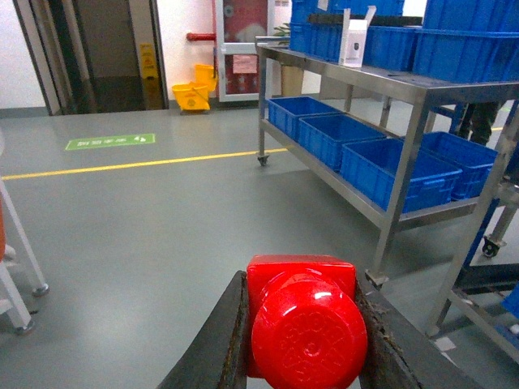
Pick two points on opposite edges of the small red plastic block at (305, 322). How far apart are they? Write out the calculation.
Actual size ≈ 2.6 cm
Endpoints: (250, 322), (363, 322)
Size in pixels = 363 − 250 = 113 px
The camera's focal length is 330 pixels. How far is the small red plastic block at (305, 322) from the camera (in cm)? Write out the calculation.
Distance from the camera = focal length × actual size / size in pixels = 330 × 2.6 / 113 = 7.6 cm
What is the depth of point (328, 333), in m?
0.07
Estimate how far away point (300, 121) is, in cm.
193.8
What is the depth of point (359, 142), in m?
1.64
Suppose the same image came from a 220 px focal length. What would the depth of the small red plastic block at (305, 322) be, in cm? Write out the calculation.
Distance from the camera = focal length × actual size / size in pixels = 220 × 2.6 / 113 = 5.1 cm
